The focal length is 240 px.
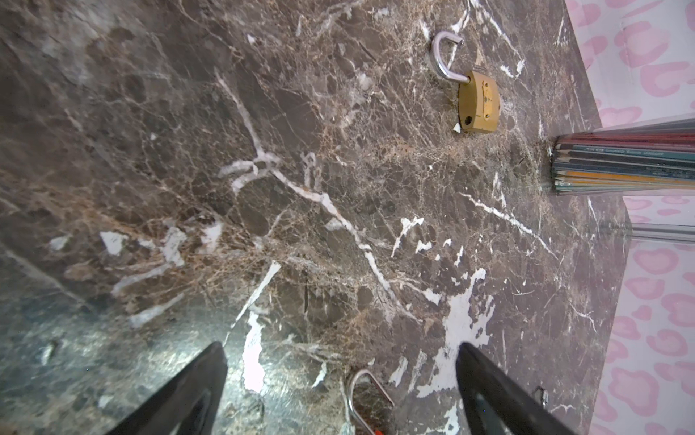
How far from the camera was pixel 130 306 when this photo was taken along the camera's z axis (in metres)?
0.113

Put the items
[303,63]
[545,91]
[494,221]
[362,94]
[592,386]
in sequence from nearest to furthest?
[303,63] → [362,94] → [494,221] → [545,91] → [592,386]

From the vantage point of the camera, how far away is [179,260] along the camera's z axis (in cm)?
12.2

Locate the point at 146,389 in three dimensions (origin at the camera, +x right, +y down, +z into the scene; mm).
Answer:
(-93, 79, 118)

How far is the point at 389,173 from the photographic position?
0.625 ft

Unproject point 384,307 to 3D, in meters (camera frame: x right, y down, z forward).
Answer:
(0.037, 0.068, 0.196)

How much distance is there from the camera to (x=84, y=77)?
0.331 feet

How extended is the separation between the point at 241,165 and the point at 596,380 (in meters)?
0.840

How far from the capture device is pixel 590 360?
0.509 metres

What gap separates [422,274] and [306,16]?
0.201 metres

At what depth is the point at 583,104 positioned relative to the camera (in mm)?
397

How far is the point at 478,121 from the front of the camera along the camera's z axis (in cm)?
22.1

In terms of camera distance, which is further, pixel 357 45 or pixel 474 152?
pixel 474 152

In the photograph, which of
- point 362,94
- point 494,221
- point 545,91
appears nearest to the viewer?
point 362,94

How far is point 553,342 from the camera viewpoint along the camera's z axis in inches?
15.50

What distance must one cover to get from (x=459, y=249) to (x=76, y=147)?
27.8 cm

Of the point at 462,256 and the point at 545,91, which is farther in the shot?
the point at 545,91

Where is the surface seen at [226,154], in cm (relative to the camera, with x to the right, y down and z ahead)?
(-6.0, -3.1, 13.0)

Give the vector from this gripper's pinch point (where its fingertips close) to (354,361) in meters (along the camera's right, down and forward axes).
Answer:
(0.014, 0.051, 0.090)

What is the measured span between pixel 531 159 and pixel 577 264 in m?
0.258

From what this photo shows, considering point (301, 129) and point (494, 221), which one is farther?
point (494, 221)

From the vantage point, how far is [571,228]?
405mm

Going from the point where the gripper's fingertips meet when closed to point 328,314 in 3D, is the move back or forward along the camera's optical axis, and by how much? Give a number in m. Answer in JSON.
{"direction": "forward", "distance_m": 0.075}

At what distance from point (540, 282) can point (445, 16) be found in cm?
35.3

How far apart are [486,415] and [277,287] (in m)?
0.112

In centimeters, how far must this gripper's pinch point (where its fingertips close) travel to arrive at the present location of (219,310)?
7.5

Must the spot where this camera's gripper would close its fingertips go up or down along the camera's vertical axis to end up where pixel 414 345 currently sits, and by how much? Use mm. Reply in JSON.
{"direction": "down", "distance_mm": 56}
